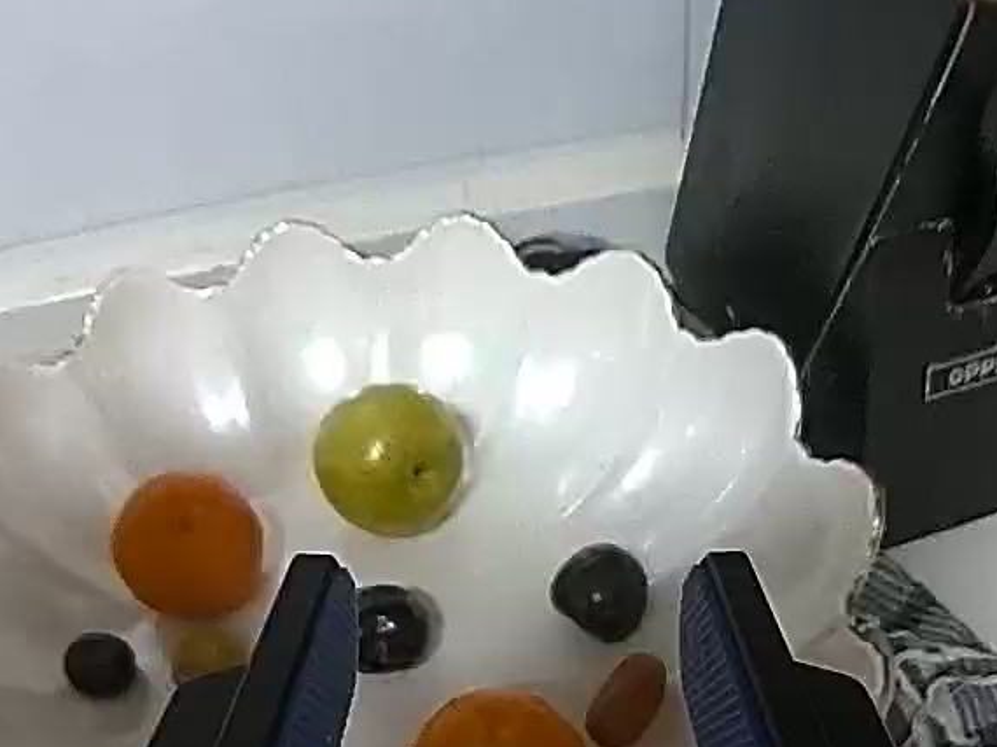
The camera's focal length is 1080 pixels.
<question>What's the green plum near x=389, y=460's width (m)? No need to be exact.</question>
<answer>0.05</answer>
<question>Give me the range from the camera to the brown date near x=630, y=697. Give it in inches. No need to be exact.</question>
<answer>11</answer>
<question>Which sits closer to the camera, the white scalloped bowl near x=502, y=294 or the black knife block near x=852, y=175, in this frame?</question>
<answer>black knife block</answer>
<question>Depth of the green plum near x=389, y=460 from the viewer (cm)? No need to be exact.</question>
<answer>33</answer>
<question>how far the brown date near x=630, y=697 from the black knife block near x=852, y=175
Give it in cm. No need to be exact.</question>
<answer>15</answer>
